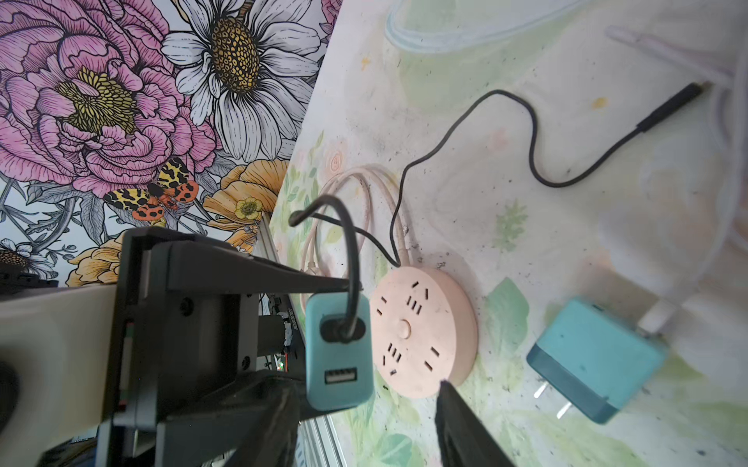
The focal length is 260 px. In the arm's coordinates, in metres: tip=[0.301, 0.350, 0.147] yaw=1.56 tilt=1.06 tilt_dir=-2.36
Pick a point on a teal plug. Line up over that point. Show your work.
Teal plug: pixel (337, 352)
Going straight down, the gripper lands at: (524, 351)
Error right in the picture ≈ -0.013 m
Error up in the picture ≈ 0.013 m
Picture right, in the arm's axes = (cos(yaw), sin(yaw)) = (cos(1.56), sin(1.56)) = (0.011, 1.000)
Picture up, in the arm's axes = (-sin(yaw), cos(yaw)) = (-1.000, 0.011)
Move = error right × picture right + error up × picture up = -0.013 × (0.011, 1.000) + 0.013 × (-1.000, 0.011) = (-0.013, -0.013) m
Target = tip + move = (0.301, 0.350) + (-0.013, -0.013) = (0.288, 0.337) m
Length of the move = √((-0.013)² + (-0.013)²) = 0.018 m
Lined up to begin with (within 0.02 m)? 0.018 < 0.02, so yes
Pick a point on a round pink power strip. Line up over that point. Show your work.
Round pink power strip: pixel (420, 331)
Going straight down, the gripper lands at: (524, 351)
Error right in the picture ≈ -0.065 m
Error up in the picture ≈ 0.008 m
Picture right, in the arm's axes = (cos(yaw), sin(yaw)) = (cos(1.56), sin(1.56)) = (0.011, 1.000)
Picture up, in the arm's axes = (-sin(yaw), cos(yaw)) = (-1.000, 0.011)
Move = error right × picture right + error up × picture up = -0.065 × (0.011, 1.000) + 0.008 × (-1.000, 0.011) = (-0.009, -0.065) m
Target = tip + move = (0.301, 0.350) + (-0.009, -0.065) = (0.292, 0.285) m
Length of the move = √((-0.009)² + (-0.065)²) = 0.066 m
Lined up to begin with (within 0.02 m)? 0.066 ≥ 0.02, so no
